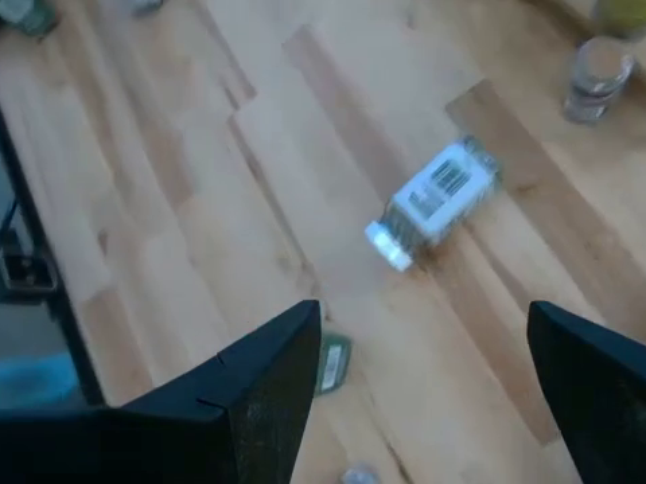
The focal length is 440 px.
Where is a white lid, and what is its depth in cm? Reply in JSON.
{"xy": [382, 241], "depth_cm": 32.0}
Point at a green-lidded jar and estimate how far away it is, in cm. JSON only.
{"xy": [38, 20], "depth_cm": 49.4}
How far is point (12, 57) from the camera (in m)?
0.519
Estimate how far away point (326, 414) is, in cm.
35.0
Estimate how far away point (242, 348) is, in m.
0.077
